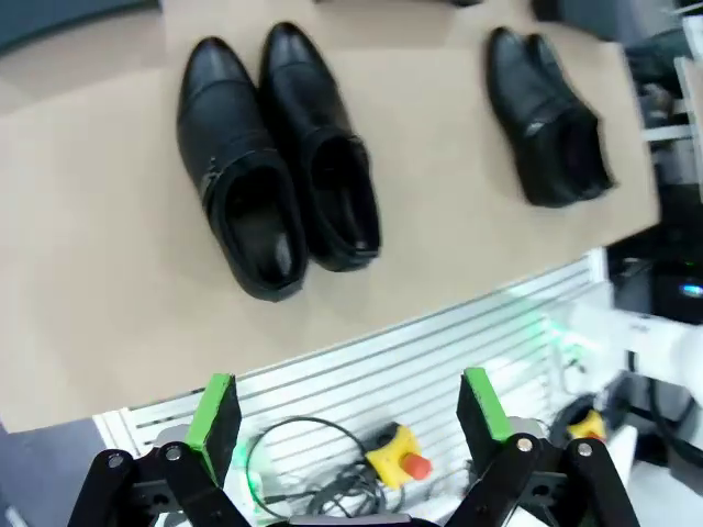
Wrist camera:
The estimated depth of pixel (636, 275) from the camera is 186.7 cm.
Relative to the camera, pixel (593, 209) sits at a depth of 59.6 cm.
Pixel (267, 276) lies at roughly 33.9 cm from the camera.
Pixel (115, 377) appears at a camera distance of 36.3 cm.
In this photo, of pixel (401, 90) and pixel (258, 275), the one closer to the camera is pixel (258, 275).
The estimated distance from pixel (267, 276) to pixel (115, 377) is 21.0 cm.
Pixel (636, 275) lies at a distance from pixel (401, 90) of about 213.0 cm.
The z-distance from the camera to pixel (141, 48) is 34.0 cm.
